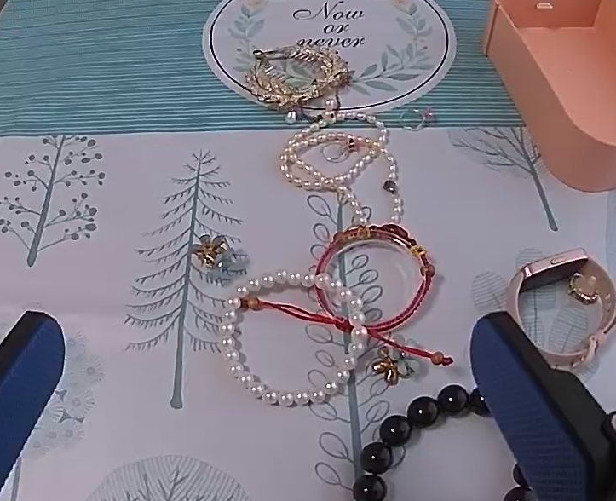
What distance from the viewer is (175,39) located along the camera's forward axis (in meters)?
0.395

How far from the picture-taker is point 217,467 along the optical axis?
0.233 m

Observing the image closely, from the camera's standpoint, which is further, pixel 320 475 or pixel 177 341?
pixel 177 341

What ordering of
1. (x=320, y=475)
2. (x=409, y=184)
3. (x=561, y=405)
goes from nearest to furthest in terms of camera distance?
(x=561, y=405), (x=320, y=475), (x=409, y=184)

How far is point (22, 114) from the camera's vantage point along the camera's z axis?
35.3cm

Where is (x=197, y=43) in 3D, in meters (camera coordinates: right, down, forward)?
(-0.089, -0.166, 0.392)

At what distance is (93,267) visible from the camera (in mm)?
288

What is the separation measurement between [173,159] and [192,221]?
0.171ft

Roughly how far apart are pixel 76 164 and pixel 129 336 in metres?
0.135

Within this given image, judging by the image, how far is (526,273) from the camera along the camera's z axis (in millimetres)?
258

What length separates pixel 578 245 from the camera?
290 mm

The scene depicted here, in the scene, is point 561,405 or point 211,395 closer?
point 561,405

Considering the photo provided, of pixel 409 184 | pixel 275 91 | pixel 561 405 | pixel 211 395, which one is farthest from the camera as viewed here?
pixel 275 91

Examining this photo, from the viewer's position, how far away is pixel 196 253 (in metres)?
0.279

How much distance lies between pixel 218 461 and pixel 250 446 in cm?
1.7

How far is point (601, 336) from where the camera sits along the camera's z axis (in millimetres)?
249

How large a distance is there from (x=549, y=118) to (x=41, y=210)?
33.4cm

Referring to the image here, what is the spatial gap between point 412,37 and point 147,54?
217mm

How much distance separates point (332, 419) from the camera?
0.246m

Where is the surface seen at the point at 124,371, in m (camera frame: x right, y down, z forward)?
(-0.093, 0.066, 0.257)

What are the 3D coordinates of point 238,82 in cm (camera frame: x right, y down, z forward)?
(-5.0, -12.2, 36.5)

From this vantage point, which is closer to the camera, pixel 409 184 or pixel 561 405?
pixel 561 405

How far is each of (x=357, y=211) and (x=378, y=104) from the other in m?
0.095
